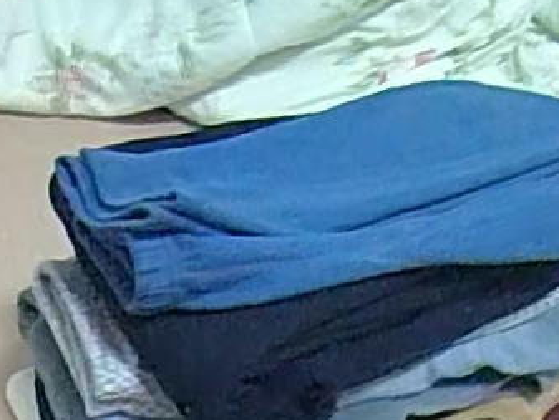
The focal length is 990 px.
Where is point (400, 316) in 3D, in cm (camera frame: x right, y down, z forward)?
(6.8, 6.0, 55.7)

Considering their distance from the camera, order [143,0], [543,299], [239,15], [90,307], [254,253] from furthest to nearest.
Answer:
[143,0]
[239,15]
[543,299]
[90,307]
[254,253]

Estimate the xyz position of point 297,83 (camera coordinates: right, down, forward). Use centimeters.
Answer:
(1.9, -13.2, 103.6)

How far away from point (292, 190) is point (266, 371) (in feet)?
0.34

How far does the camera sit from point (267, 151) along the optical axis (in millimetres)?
611

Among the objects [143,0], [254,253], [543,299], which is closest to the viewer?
[254,253]

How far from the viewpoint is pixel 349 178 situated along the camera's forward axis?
586 millimetres

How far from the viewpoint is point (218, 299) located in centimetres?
52.0

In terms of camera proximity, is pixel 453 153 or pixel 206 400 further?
pixel 453 153

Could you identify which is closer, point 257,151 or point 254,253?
point 254,253

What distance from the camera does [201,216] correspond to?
51.0 centimetres

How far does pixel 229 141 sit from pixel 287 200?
8.1 centimetres

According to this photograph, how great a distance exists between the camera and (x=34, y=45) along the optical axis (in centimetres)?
104.1

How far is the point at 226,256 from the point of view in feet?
1.68

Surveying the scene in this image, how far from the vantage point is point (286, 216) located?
54.4 centimetres

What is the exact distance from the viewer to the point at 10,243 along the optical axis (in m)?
1.21

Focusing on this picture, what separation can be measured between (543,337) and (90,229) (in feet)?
0.97

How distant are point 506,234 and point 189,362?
0.19 metres

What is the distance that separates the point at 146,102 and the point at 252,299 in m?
0.56

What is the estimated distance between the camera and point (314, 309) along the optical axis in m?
0.53

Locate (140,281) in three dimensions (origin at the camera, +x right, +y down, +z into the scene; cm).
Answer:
(-7.2, 3.7, 51.4)

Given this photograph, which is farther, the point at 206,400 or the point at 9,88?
the point at 9,88

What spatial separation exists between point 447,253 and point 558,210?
0.287 feet
